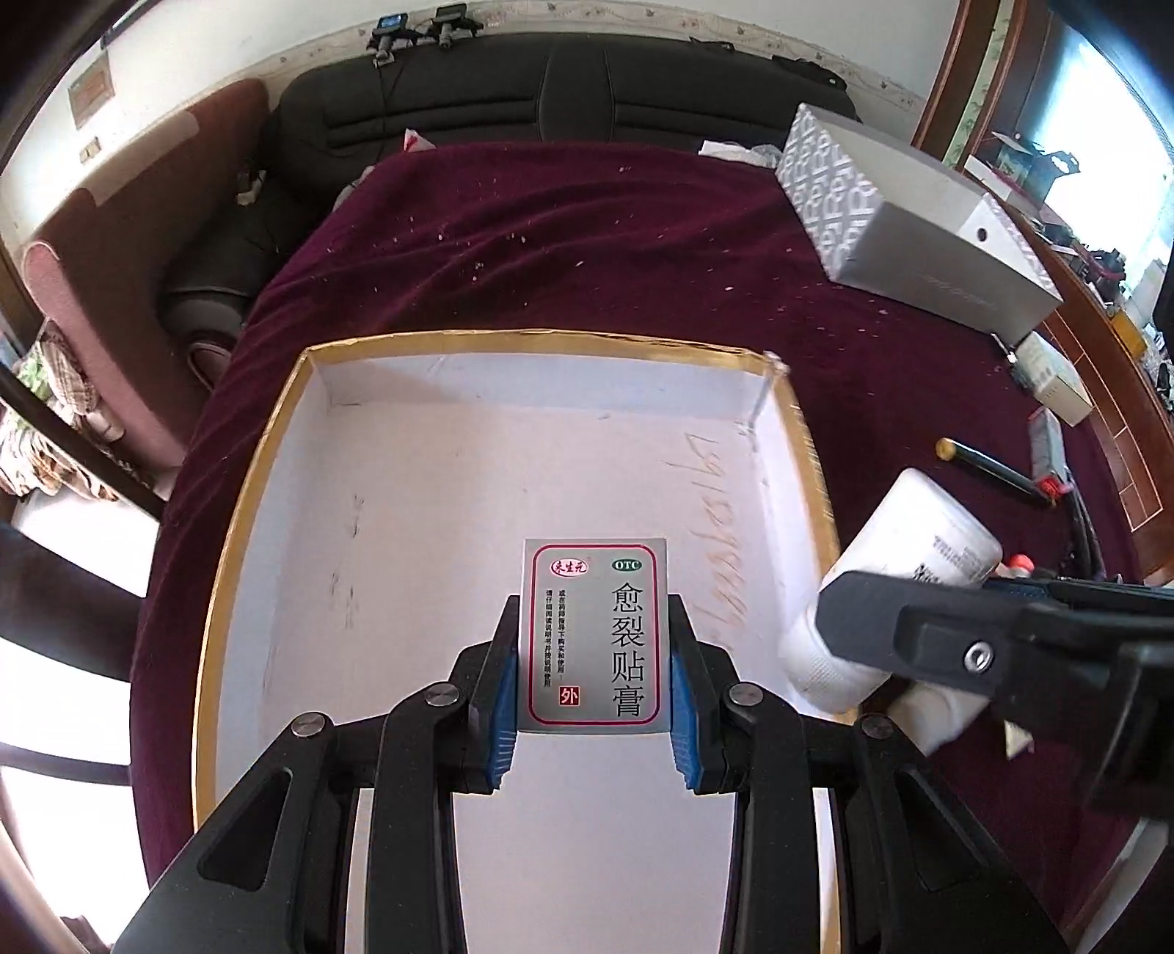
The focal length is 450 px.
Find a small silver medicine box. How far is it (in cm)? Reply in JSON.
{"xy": [595, 635], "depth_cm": 9.3}
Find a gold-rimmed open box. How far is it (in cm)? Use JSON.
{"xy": [412, 342], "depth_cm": 18.2}
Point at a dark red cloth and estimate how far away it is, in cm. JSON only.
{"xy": [551, 243], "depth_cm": 27.8}
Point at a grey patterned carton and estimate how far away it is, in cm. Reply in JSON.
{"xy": [910, 213], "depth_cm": 21.3}
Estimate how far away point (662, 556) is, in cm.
10.0
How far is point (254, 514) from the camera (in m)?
0.14
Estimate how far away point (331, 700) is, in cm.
14.4
